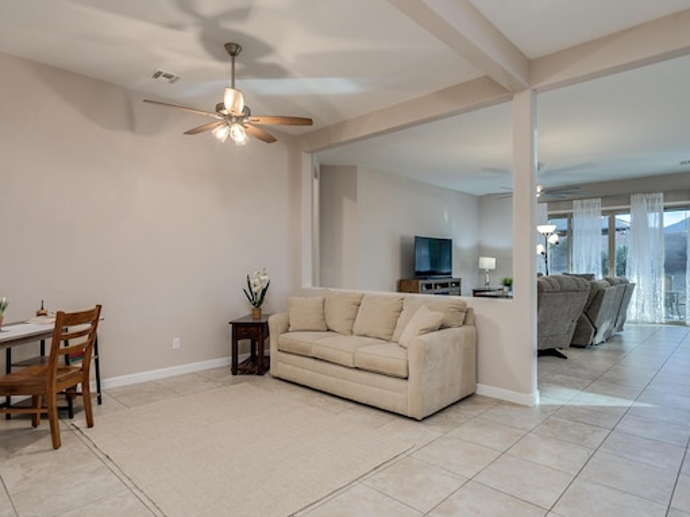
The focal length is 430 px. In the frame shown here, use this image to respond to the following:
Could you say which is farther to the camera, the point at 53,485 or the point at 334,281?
the point at 334,281

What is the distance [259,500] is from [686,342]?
259 inches

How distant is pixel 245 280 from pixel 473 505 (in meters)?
3.79

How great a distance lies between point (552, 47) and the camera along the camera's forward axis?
3325mm

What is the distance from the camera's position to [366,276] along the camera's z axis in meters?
7.39

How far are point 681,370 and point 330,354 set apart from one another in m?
3.88

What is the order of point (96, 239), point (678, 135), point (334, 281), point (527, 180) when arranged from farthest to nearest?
point (334, 281)
point (678, 135)
point (96, 239)
point (527, 180)

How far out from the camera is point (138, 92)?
4.45 metres

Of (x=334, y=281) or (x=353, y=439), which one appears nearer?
(x=353, y=439)

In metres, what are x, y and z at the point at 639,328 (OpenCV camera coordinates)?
(5.25, 1.25, 7.32)

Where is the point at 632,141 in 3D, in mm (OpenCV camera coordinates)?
(3929, -1604, 5628)

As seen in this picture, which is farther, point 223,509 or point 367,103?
point 367,103

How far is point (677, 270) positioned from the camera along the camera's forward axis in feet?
25.2

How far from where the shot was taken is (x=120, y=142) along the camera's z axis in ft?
14.3

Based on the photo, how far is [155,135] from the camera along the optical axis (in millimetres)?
4572

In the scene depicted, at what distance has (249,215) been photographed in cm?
535

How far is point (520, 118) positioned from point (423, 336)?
205 cm

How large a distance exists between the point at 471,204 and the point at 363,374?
7731 millimetres

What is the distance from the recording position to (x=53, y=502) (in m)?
2.36

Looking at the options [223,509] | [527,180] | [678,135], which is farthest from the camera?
[678,135]

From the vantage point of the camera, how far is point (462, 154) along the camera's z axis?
659cm

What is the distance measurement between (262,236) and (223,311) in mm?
1023

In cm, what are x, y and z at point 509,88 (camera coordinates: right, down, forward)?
(141, -145, 361)
